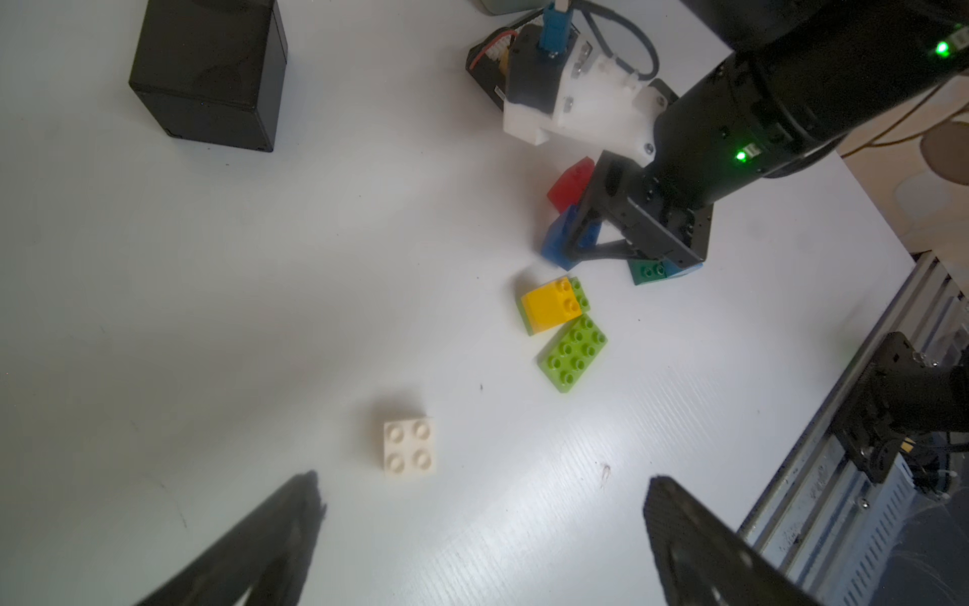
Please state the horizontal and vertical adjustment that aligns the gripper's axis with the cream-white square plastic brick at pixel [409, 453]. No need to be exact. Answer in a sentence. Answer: The alignment correction needed for the cream-white square plastic brick at pixel [409, 453] in the tool frame is 4 cm left and 8 cm down.
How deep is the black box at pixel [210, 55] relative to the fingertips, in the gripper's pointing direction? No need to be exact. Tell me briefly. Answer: The black box: 20 cm.
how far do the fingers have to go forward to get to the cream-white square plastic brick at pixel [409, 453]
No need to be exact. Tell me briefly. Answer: Approx. 8 cm.
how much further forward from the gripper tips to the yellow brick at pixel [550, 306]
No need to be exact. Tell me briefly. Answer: About 17 cm along the axis.
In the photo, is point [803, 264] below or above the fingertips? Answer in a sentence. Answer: Point [803, 264] appears above the fingertips in the photo.
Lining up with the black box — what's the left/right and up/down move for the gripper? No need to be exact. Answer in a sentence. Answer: Move 18 cm left and 12 cm up to align with the black box.
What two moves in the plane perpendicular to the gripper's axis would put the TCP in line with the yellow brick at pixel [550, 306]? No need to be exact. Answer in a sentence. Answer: In the gripper's own frame, pointing the fingers straight at the yellow brick at pixel [550, 306] calls for a shift of 5 cm right and 4 cm down.
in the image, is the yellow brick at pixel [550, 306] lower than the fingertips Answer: No.
